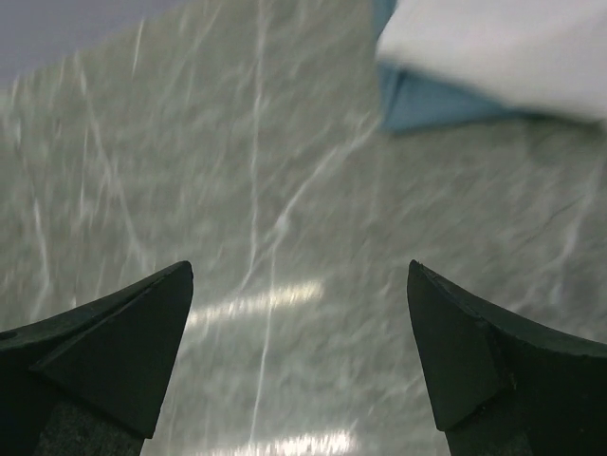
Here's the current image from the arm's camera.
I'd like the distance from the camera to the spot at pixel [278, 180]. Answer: 33.7 centimetres
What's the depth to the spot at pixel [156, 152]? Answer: 37.6 centimetres
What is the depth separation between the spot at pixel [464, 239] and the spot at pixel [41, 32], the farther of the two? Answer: 11.6 centimetres
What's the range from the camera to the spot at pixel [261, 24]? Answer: 36.9 centimetres
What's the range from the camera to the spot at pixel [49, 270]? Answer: 38.7 centimetres
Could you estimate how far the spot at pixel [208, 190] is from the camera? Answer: 35.3 centimetres
